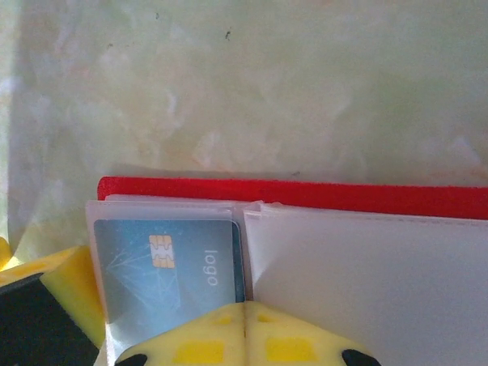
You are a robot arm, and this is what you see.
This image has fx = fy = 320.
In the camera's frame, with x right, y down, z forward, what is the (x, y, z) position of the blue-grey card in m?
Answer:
(-0.022, 0.025, 0.102)
